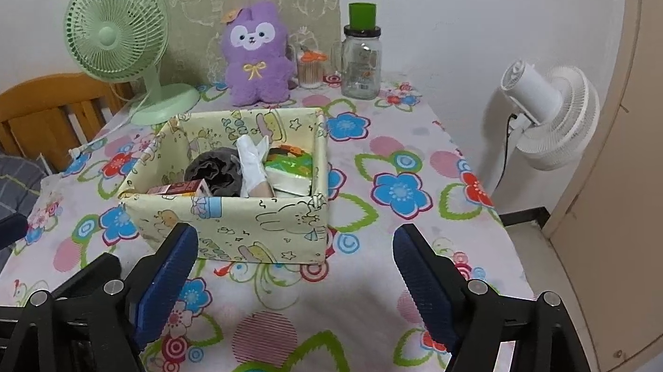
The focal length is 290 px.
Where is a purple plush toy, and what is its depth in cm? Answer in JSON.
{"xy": [256, 59], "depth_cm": 53.5}
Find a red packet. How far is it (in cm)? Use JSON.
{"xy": [179, 188], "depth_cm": 25.7}
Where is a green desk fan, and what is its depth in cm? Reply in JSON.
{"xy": [118, 40], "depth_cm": 40.3}
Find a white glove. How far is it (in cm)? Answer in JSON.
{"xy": [254, 162], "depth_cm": 28.6}
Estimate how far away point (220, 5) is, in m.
0.582
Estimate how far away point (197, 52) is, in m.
0.646
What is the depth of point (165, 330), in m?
0.219
